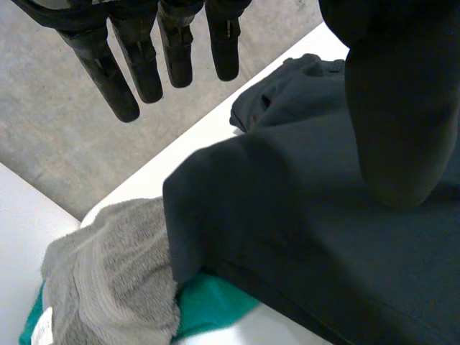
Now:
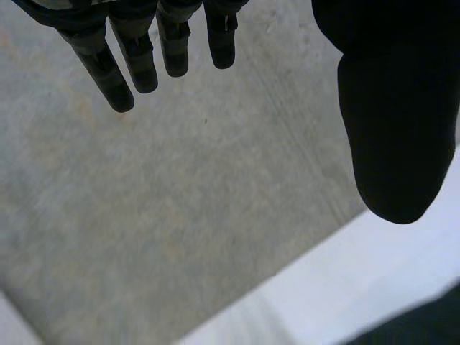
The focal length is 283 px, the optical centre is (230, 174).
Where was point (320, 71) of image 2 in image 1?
out of view
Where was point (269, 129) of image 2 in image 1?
out of view
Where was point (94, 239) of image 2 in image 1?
[46, 102]
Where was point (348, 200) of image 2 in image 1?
[252, 58]
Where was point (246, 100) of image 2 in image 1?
out of view
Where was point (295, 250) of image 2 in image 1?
[212, 101]
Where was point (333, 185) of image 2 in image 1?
[239, 45]
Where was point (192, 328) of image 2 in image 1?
[141, 164]
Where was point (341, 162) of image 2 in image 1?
[244, 25]
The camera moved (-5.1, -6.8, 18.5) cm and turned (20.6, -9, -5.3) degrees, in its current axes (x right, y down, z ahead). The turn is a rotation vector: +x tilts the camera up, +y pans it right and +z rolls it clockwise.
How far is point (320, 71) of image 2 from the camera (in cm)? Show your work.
Match in image 1: out of view, so can't triangulate
Depth ~ 54.0 cm
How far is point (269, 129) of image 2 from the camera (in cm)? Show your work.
Match in image 1: out of view, so can't triangulate
Depth ~ 52.7 cm
